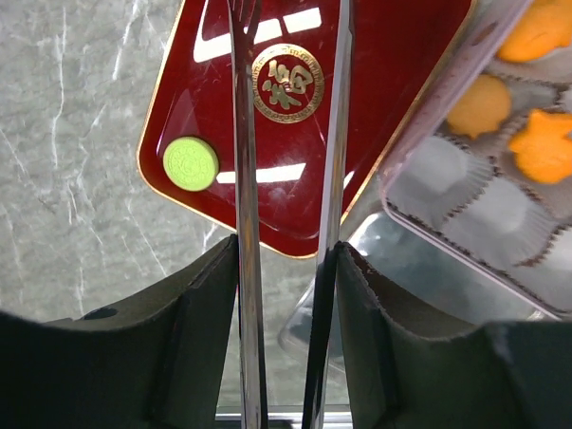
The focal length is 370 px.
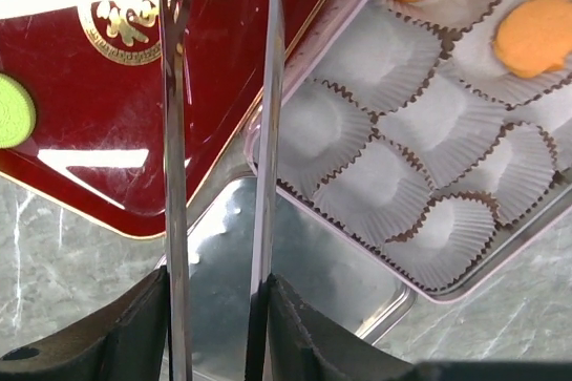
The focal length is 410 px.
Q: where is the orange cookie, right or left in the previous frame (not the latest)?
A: right
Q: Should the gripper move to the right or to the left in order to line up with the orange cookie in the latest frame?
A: right
